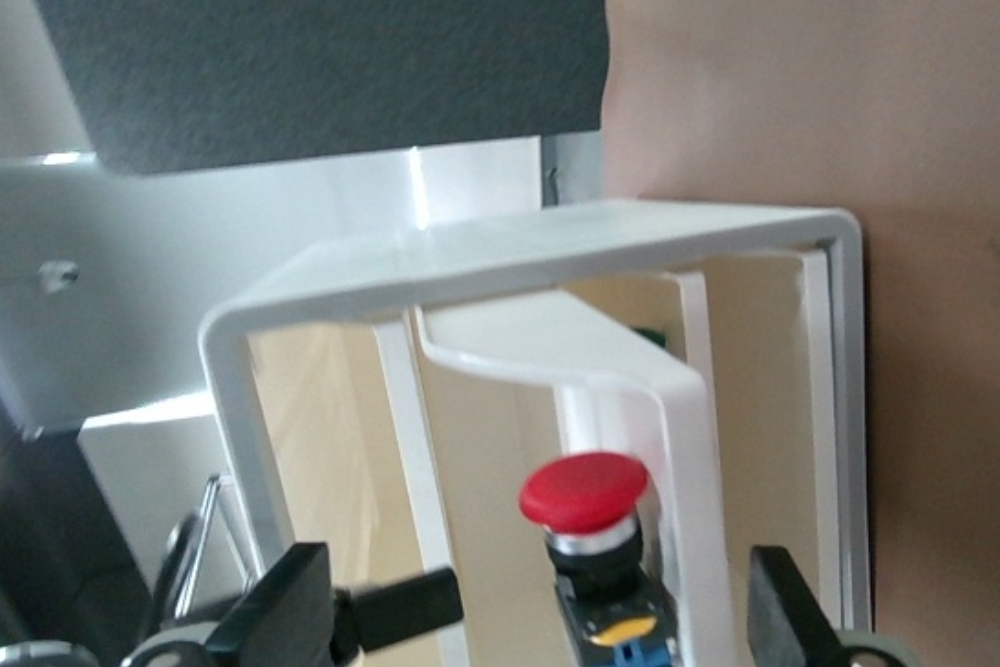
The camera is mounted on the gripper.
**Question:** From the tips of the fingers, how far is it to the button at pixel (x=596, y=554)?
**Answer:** ~4.6 centimetres

